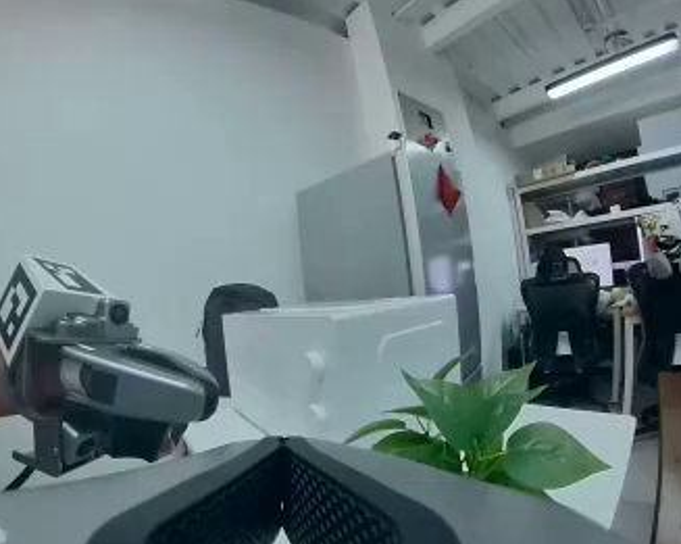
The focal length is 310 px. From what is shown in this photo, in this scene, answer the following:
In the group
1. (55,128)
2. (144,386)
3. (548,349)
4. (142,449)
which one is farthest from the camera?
(548,349)

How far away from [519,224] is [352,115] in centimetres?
207.2

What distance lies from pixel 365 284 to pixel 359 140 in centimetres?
101.4

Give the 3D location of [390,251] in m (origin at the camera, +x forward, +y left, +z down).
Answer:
(1.038, -0.164, -0.068)

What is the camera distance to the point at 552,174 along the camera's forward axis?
2.652 m

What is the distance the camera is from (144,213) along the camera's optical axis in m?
0.976

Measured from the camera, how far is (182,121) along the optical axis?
110.7 centimetres

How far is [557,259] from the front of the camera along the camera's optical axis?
6.321 ft

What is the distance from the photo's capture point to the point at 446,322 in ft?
1.832

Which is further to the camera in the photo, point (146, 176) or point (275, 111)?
point (275, 111)

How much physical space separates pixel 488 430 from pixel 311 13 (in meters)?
2.422

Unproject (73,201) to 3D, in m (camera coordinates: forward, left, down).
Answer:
(0.823, 0.880, -0.253)

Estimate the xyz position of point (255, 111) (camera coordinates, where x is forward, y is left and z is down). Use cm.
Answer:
(133.3, 37.3, -74.4)

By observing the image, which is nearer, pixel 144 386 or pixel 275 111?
pixel 144 386

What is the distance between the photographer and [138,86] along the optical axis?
100.4 cm

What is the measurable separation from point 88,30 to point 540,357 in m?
2.984

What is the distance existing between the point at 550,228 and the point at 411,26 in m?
2.097

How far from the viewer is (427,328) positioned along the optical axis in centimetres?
52.1

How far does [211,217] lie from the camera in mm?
1135

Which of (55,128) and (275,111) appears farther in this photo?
(275,111)

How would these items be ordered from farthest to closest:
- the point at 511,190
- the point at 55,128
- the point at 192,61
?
the point at 511,190 > the point at 192,61 > the point at 55,128

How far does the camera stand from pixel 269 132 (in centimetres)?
136.6

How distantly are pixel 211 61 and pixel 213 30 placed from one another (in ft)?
0.716
